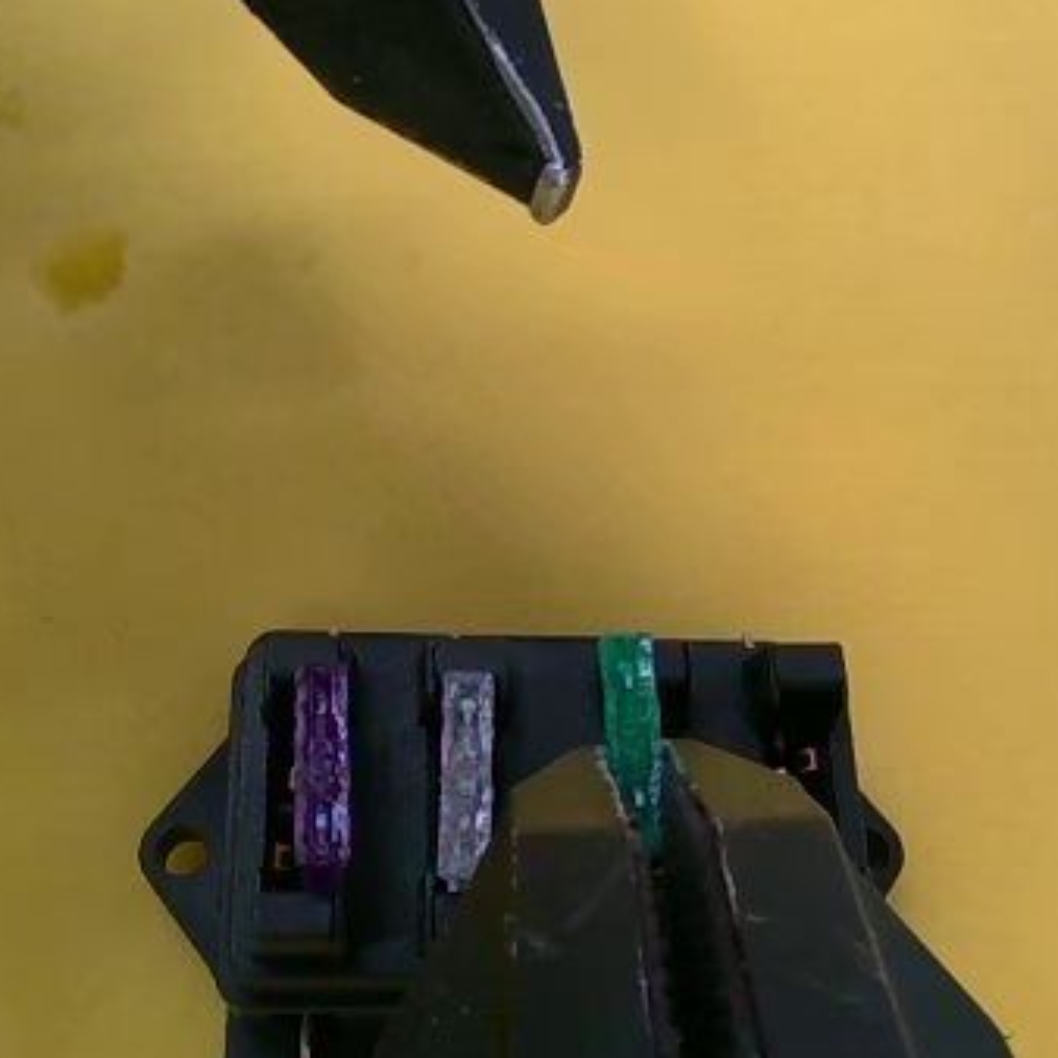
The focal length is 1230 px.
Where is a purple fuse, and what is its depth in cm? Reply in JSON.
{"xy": [317, 768], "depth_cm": 12.2}
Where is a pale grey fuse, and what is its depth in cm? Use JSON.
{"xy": [464, 787], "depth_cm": 12.4}
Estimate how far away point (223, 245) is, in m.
0.160
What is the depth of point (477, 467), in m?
0.152
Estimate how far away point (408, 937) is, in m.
0.120
